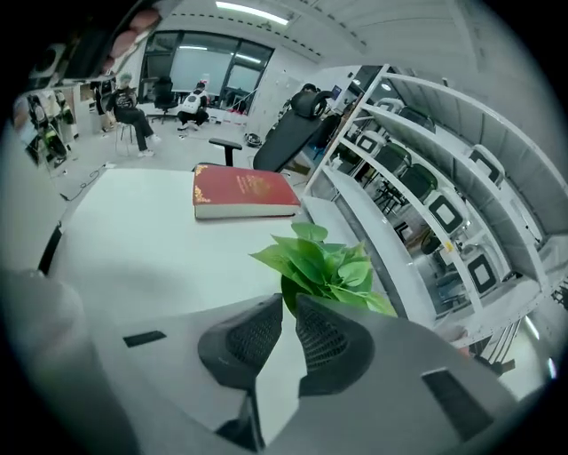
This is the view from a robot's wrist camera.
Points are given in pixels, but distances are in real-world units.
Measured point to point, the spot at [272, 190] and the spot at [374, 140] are 1363 mm apart.
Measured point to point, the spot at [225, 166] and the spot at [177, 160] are 2077 mm apart.
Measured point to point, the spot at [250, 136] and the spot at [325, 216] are 2495 mm apart.
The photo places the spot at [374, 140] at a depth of 1050 mm.
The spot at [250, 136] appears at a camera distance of 2633 mm.
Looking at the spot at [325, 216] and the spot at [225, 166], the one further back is the spot at [325, 216].
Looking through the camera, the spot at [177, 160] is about 1564 mm away.
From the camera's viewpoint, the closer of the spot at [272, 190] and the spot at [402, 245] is the spot at [272, 190].
